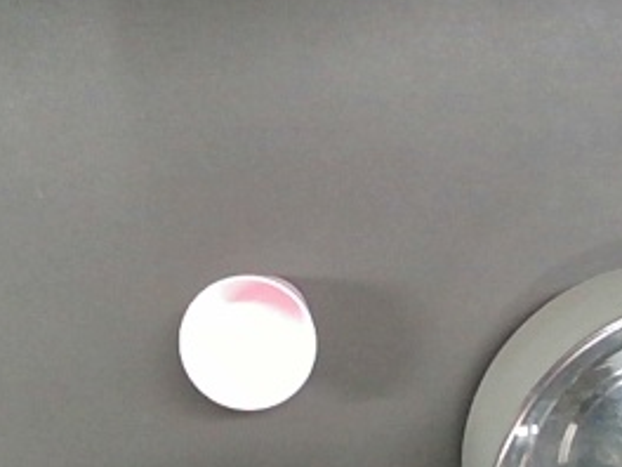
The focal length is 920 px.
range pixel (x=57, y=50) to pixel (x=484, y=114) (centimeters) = 27
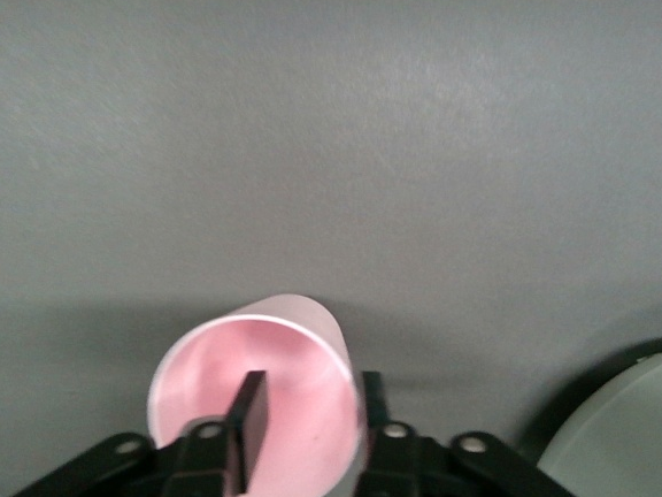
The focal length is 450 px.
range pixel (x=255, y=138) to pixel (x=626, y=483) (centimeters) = 23
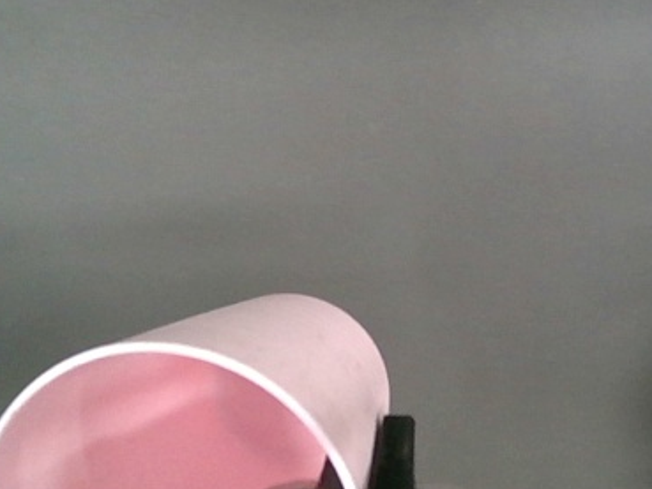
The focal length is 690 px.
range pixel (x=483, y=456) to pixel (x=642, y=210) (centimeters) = 24
